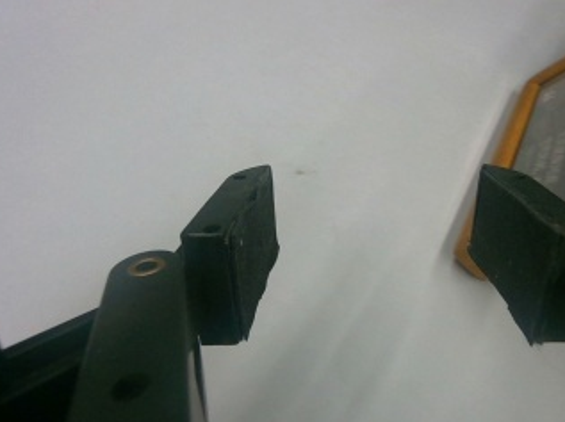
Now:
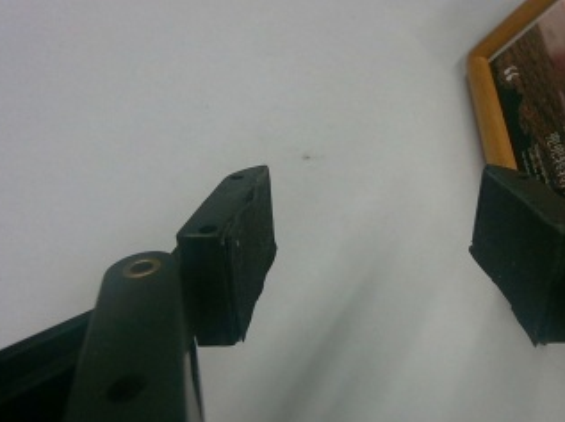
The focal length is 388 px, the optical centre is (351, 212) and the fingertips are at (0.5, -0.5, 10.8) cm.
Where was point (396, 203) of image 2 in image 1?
[385, 215]
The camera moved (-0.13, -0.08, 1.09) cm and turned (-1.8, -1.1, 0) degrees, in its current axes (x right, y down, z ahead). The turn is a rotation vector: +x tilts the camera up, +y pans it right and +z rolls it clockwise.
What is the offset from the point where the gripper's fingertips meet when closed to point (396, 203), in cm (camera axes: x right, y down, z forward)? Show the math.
In image 1: (385, 215)
Lens distortion: small
Without the rotation = (385, 215) rotated by (1.8, 1.1, 0) degrees = (393, 203)
Disparity in x = 393 - 396 = -3 px, too small to triangulate
Depth ≈ 19.3 cm
Right of the camera = (x - centre x) * depth / focal length = (396 - 351) * 19.3 / 388 = 2.2 cm
Down from the camera = (y - centre y) * depth / focal length = (203 - 212) * 19.3 / 388 = -0.4 cm
From the fingertips = (right, down, depth) - fingertips = (2.2, -0.4, 19.3) - (0.5, -0.5, 10.8) = (1.7, 0.1, 8.5) cm
Between the fingers? no
